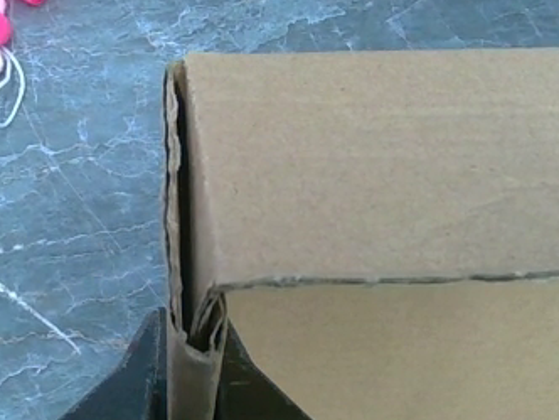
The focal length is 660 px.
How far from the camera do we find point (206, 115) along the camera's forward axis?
11.7cm

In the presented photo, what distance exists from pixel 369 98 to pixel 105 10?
0.726 ft

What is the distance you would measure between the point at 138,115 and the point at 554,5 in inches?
8.64

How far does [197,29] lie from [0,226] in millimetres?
130

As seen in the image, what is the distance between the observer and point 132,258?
0.264 m

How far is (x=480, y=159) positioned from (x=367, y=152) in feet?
0.064

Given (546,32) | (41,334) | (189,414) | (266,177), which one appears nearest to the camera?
(189,414)

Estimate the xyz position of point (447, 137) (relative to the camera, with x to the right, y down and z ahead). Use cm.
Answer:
(2.9, -1.3, 12.1)

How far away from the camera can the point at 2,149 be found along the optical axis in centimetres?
27.2

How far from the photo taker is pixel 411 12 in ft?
1.113

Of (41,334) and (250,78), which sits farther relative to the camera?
(41,334)

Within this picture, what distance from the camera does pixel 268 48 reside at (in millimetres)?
317

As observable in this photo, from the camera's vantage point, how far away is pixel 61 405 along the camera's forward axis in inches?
9.29

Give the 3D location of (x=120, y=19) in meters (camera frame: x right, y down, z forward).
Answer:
(-0.075, -0.090, 0.309)

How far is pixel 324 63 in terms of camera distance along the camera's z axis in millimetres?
131

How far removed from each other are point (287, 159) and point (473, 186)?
31 mm

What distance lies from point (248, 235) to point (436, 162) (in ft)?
0.122

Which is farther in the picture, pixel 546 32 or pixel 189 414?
pixel 546 32

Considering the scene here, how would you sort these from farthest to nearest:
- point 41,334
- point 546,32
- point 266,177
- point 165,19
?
1. point 546,32
2. point 165,19
3. point 41,334
4. point 266,177

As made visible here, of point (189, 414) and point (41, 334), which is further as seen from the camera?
point (41, 334)

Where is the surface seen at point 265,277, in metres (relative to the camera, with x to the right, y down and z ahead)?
(-0.002, 0.010, 0.096)

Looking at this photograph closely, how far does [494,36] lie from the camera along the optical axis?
13.49 inches

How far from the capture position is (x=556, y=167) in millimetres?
120
